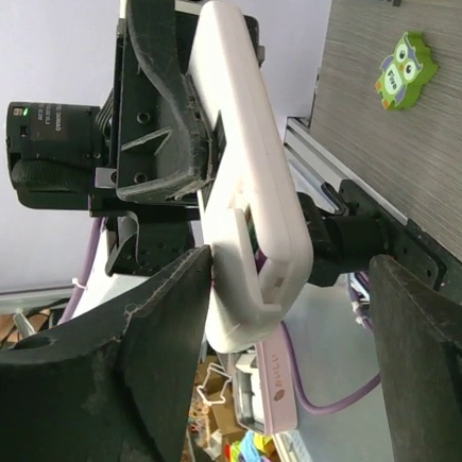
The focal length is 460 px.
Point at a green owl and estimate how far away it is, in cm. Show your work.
Pixel: (409, 68)
Endpoints: (383, 105), (424, 43)
Size in the image = √((424 − 383)² + (105 − 43)²) = 74 px
Real size ≈ 7.1 cm
Distance = focal length × real size ÷ size in the image = 460 × 7.1 ÷ 74 = 44.1 cm
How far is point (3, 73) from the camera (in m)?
0.569
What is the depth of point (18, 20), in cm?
54.8
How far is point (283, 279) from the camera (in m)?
0.120
